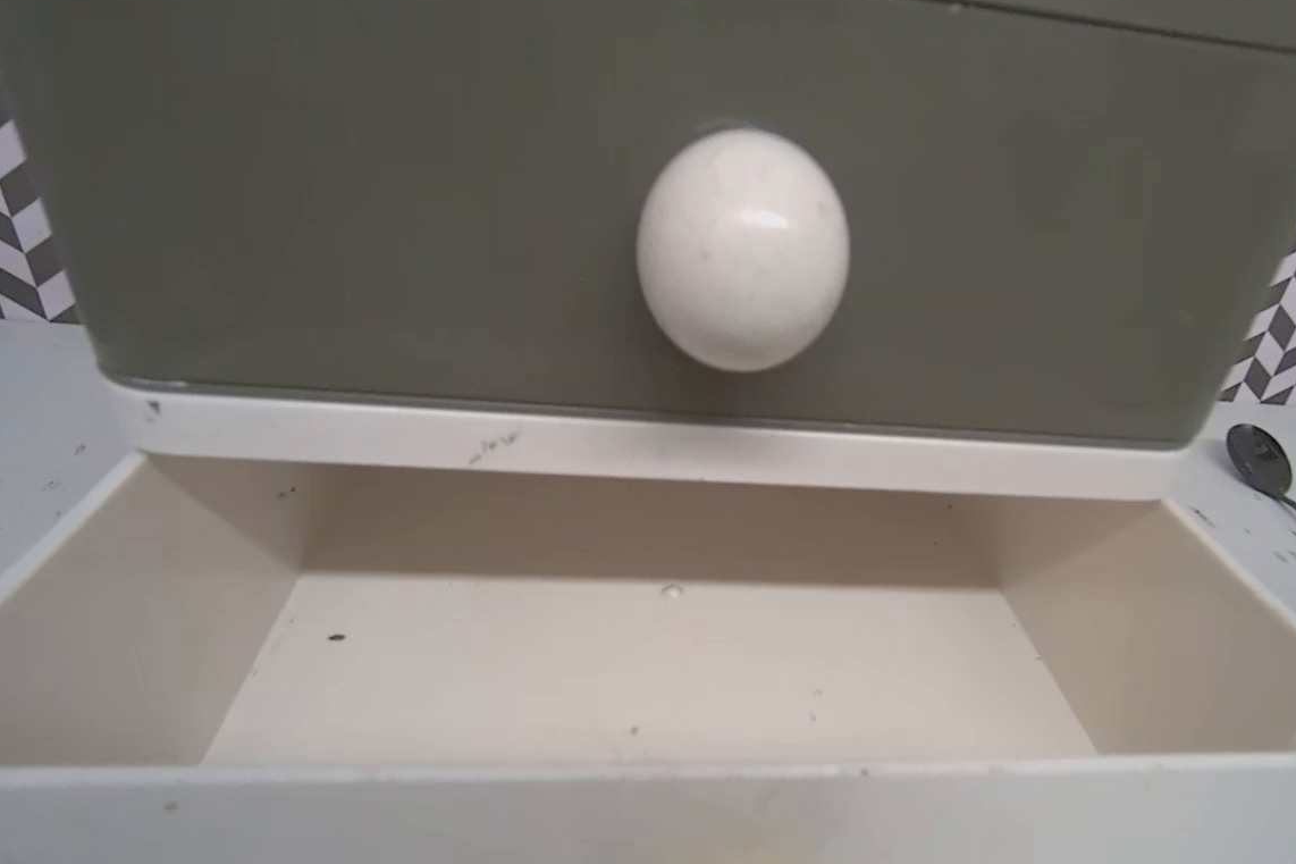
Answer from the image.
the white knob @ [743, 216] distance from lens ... 4 inches
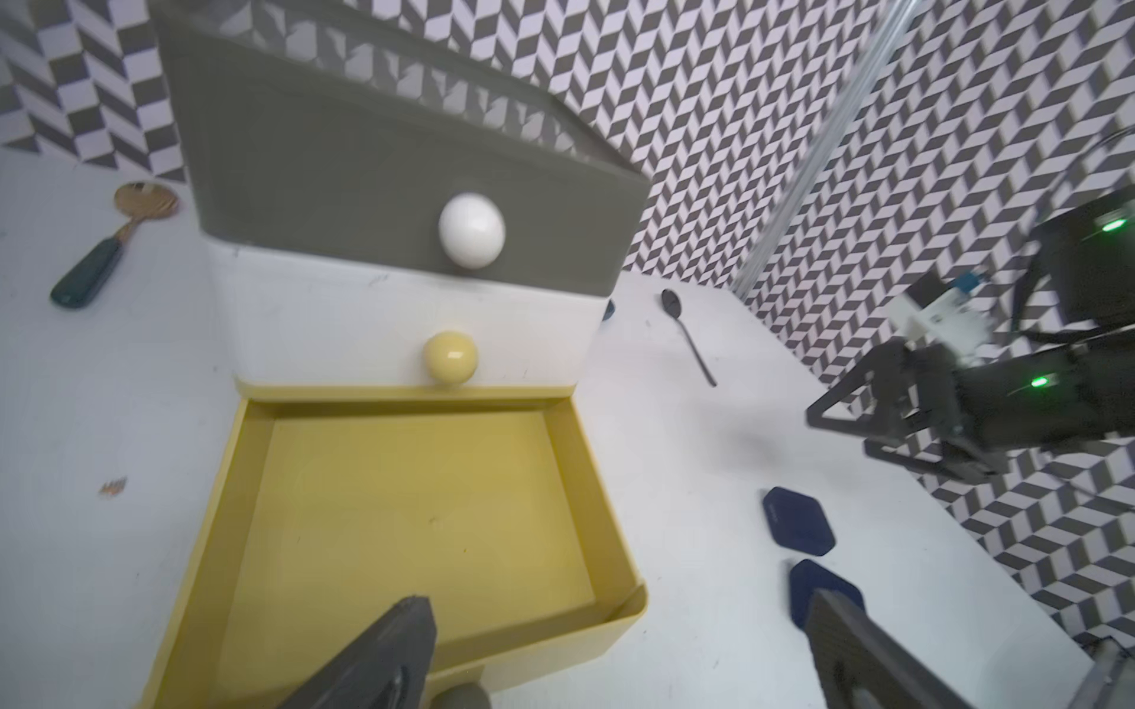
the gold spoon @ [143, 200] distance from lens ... 14 inches
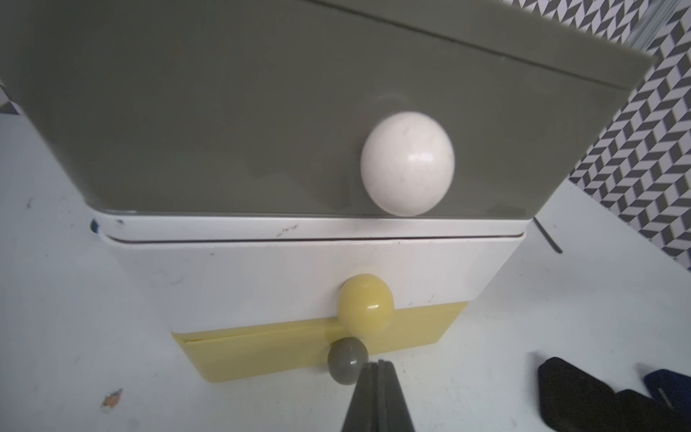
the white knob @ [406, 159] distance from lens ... 3 inches
